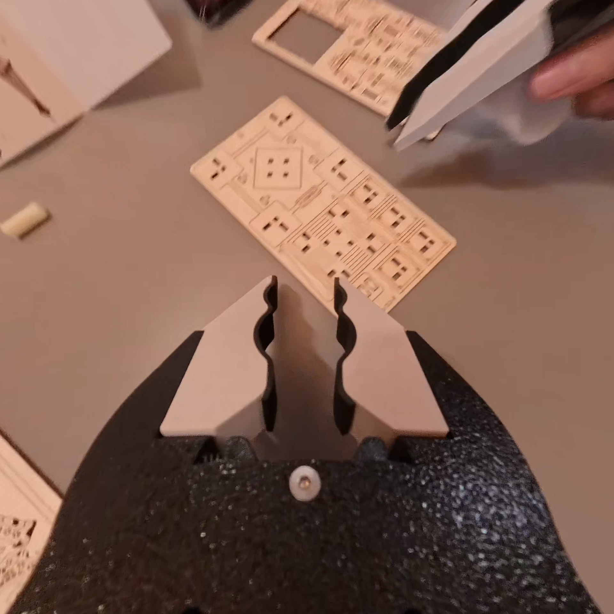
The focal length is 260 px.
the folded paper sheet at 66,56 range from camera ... 17 centimeters
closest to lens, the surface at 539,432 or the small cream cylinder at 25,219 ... the surface at 539,432
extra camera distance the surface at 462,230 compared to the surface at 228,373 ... 9 centimeters
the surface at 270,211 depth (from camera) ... 18 centimeters
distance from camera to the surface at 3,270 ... 17 centimeters
